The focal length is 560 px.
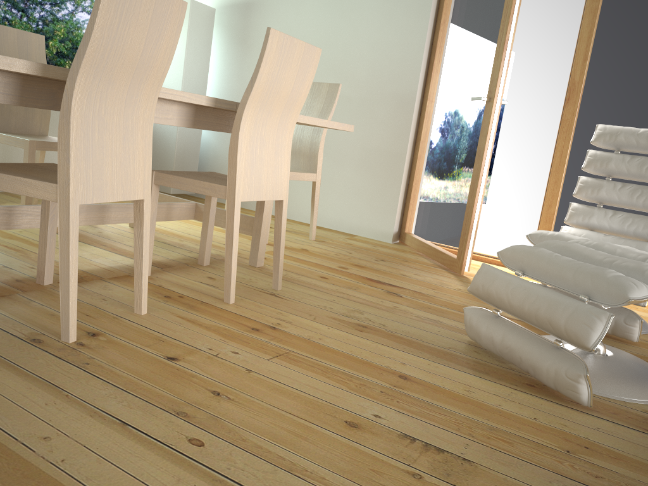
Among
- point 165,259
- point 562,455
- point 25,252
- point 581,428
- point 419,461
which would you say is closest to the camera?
point 419,461

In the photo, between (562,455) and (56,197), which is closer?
(562,455)

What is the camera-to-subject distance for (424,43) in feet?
12.4

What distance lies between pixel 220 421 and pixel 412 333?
3.25 ft

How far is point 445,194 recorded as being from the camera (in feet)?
11.5

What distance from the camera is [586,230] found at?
2952 mm

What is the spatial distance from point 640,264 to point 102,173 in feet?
5.52

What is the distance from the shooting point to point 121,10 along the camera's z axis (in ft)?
4.90

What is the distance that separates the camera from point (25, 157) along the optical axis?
2.87m

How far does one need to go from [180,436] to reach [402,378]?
72 cm

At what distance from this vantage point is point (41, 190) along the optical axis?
1544mm

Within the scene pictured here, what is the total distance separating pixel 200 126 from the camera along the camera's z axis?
2.26m

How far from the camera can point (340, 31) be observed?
4.11m

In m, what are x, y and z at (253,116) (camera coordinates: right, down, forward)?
(-0.26, -0.41, 2.08)

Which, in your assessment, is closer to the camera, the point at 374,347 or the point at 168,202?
the point at 374,347

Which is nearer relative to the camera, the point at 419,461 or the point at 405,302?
the point at 419,461

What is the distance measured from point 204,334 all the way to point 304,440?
65 cm

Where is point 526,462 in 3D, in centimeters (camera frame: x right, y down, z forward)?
(47, 55, 130)

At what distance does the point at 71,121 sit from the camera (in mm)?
1491

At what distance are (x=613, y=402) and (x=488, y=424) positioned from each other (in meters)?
0.54

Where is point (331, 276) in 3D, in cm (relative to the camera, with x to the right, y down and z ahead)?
(4, 25, 279)

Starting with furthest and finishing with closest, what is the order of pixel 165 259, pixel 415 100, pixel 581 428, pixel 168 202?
pixel 415 100, pixel 168 202, pixel 165 259, pixel 581 428

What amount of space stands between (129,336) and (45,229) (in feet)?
1.97
